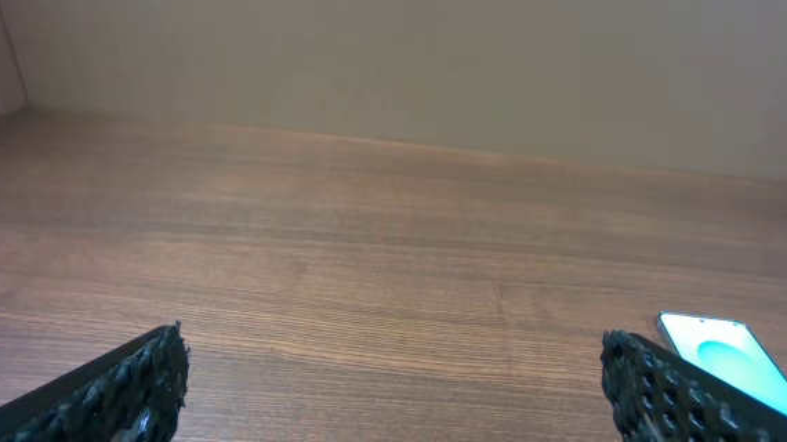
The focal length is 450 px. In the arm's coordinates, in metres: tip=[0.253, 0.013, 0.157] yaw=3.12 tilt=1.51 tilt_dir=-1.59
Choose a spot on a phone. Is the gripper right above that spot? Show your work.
Phone: at (714, 343)
Spot straight below the gripper: below the image
Error right in the image ≈ 0.247 m
Error up in the image ≈ 0.169 m
Image right, in the arm's axes = (cos(yaw), sin(yaw)) = (cos(3.12), sin(3.12)) = (-1.000, 0.022)
Image up, in the arm's axes = (-sin(yaw), cos(yaw)) = (-0.022, -1.000)
Move = error right × image right + error up × image up = 0.247 × (-1.000, 0.022) + 0.169 × (-0.022, -1.000) = (-0.251, -0.164) m
Goal = tip + move = (0.253, 0.013) + (-0.251, -0.164) = (0.002, -0.151) m
Distance to move = √((-0.251)² + (-0.164)²) = 0.300 m
Lined up (within 0.02 m)? 0.300 ≥ 0.02, so no
